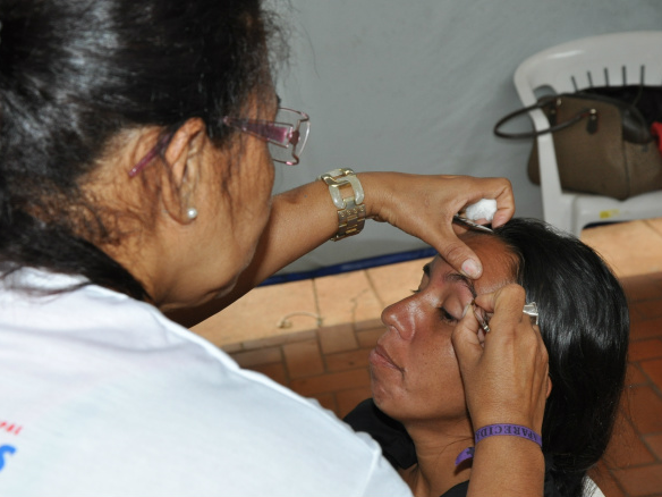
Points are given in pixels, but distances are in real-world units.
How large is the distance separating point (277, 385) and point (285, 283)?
10.7ft

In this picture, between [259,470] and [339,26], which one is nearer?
[259,470]

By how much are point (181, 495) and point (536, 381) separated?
0.69 m

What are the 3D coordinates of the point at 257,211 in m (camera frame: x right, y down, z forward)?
(-0.11, -0.05, 1.13)

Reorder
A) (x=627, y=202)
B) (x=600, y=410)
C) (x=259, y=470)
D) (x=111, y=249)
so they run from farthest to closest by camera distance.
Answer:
(x=627, y=202)
(x=600, y=410)
(x=111, y=249)
(x=259, y=470)

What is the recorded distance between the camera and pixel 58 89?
2.88 ft

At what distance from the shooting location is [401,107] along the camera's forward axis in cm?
371

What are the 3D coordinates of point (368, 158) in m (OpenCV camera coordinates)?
(0.19, -0.44, 3.79)

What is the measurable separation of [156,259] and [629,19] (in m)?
3.29

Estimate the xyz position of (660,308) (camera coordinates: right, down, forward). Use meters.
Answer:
(1.53, 0.28, 3.62)

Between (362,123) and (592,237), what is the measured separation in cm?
151

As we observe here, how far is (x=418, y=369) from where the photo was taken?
1.65m

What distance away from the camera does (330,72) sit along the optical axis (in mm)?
3583

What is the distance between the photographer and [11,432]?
798 mm

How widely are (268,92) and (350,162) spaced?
273 centimetres

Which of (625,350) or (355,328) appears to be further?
(355,328)

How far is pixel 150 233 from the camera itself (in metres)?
1.03

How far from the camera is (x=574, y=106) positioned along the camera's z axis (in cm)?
341

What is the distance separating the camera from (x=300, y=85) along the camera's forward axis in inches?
140

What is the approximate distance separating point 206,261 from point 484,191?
80cm

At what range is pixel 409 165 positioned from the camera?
3.84 metres

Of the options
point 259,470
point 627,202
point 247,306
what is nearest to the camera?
point 259,470

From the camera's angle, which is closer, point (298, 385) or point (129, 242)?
point (129, 242)
